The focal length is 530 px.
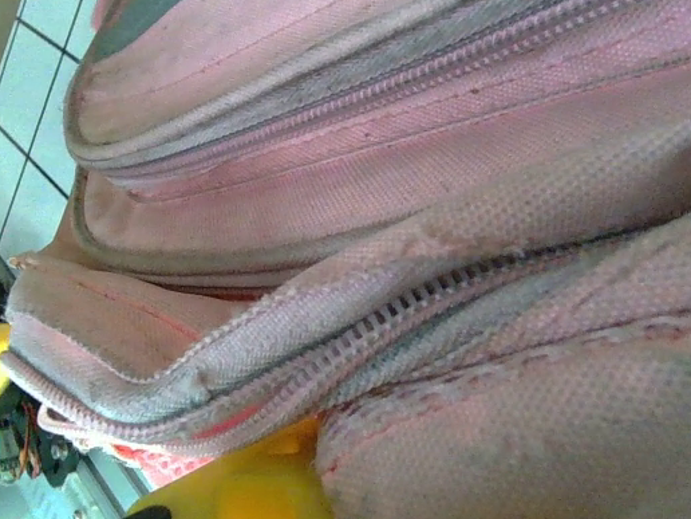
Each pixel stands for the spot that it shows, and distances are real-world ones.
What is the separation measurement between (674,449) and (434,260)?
0.03 m

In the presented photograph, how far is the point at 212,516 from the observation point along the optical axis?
0.06 m

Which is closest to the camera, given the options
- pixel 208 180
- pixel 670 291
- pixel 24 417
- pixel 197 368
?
pixel 670 291

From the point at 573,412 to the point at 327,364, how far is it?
0.03m

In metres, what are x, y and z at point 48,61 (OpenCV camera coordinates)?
(-0.263, -0.175, 0.455)

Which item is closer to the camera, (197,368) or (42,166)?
(197,368)

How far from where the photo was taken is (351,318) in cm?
7.6

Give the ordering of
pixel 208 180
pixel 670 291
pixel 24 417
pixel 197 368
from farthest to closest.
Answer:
pixel 24 417 > pixel 208 180 > pixel 197 368 > pixel 670 291

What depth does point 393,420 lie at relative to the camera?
0.213 feet

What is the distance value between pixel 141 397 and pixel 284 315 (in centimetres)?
3.2

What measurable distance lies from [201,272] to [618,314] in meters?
0.10

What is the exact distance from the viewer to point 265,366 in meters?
0.08

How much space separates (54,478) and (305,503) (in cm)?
43.0

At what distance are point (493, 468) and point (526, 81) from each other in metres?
0.07

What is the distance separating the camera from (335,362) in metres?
0.07

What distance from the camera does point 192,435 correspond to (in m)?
0.08

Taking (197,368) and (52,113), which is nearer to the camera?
(197,368)

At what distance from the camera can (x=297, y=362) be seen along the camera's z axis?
0.08 metres

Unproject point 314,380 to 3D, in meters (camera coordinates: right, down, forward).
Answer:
(-0.005, 0.017, 0.076)

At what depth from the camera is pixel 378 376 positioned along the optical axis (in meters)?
0.07

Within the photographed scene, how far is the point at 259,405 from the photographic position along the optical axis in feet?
0.26

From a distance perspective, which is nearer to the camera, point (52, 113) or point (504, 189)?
point (504, 189)

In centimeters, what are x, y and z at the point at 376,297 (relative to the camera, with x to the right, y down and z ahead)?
(0.4, 0.5, 7.4)
